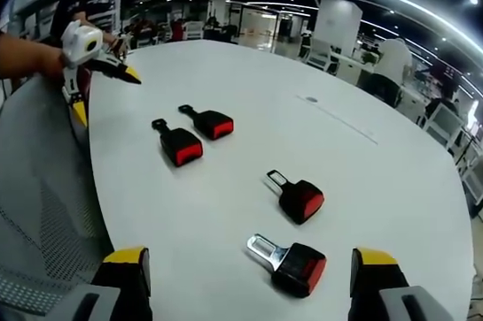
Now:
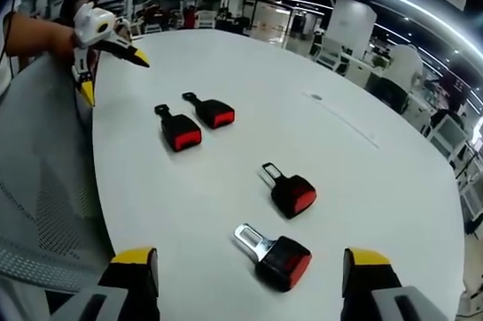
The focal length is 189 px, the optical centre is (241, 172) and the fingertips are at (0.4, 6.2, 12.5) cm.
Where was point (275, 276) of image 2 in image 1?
[292, 283]
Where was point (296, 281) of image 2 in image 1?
[313, 286]
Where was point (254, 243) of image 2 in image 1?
[268, 253]
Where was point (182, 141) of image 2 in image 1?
[183, 155]
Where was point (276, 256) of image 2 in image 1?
[291, 264]
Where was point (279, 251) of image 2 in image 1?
[294, 258]
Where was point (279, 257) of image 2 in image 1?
[295, 265]
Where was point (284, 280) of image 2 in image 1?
[301, 287]
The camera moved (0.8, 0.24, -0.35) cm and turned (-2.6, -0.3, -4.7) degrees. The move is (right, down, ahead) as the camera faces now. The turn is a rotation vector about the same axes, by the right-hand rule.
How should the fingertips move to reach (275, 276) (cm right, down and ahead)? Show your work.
Match in image 1: (292, 283)
Lens distortion: too large to triangulate
Depth ≈ 17.4 cm
Right of the camera ≈ 3.5 cm
Down from the camera ≈ 10.9 cm
Offset = (right, down, depth) − fingertips = (3.5, 10.9, 17.4) − (0.4, 6.2, 12.5) = (3.1, 4.7, 4.9) cm
Would the fingertips close on that exact spot? no
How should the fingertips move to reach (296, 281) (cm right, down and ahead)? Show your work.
Match in image 1: (313, 286)
Lens distortion: too large to triangulate
Depth ≈ 17.4 cm
Right of the camera ≈ 5.9 cm
Down from the camera ≈ 11.9 cm
Offset = (right, down, depth) − fingertips = (5.9, 11.9, 17.4) − (0.4, 6.2, 12.5) = (5.5, 5.7, 4.9) cm
Would the fingertips close on that exact spot? no
